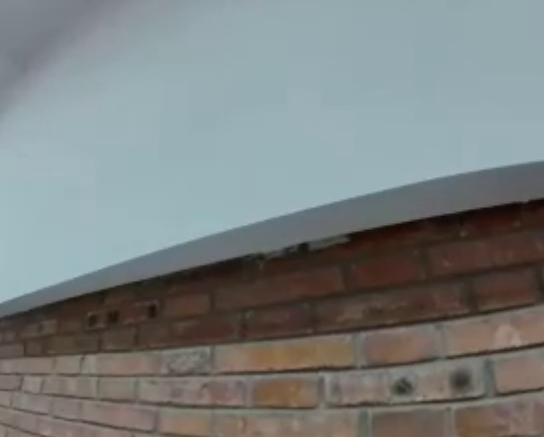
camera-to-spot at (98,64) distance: 97.6 centimeters.
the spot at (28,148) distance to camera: 93.2 centimeters.
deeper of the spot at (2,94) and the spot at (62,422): The spot at (2,94).
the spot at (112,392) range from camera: 50.9 centimeters.
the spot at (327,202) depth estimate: 43.7 centimeters.
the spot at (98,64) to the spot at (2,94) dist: 136.8 centimeters.
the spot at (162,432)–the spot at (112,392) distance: 16.3 centimeters.
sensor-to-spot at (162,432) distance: 44.4 centimeters.
